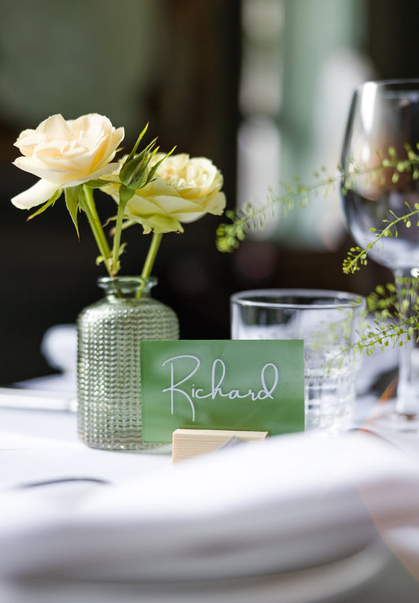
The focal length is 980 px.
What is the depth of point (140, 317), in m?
0.571
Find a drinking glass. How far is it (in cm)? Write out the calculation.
Pixel: (318, 338)
Edges: (271, 289), (353, 408)
Size in pixels = sqrt((353 - 271)**2 + (408 - 289)**2) = 145 px
True size ~ 8.7 cm
Distance = focal length * true size / size in pixels = 980 * 8.7 / 145 = 58.8 cm
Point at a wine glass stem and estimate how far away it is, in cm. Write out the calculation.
Pixel: (406, 352)
Edges: (403, 268), (408, 414)
Size in pixels = sqrt((408 - 403)**2 + (414 - 268)**2) = 146 px
True size ~ 9.5 cm
Distance = focal length * true size / size in pixels = 980 * 9.5 / 146 = 63.8 cm
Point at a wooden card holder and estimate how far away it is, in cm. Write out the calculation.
Pixel: (207, 440)
Edges: (173, 446), (267, 432)
Size in pixels = sqrt((267 - 173)**2 + (446 - 432)**2) = 95 px
True size ~ 5.2 cm
Distance = focal length * true size / size in pixels = 980 * 5.2 / 95 = 53.6 cm
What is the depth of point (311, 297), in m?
0.656
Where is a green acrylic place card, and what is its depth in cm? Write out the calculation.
Pixel: (221, 386)
Edges: (142, 388), (303, 383)
Size in pixels = sqrt((303 - 142)**2 + (388 - 383)**2) = 161 px
True size ~ 8.9 cm
Distance = focal length * true size / size in pixels = 980 * 8.9 / 161 = 54.2 cm
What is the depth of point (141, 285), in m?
0.582
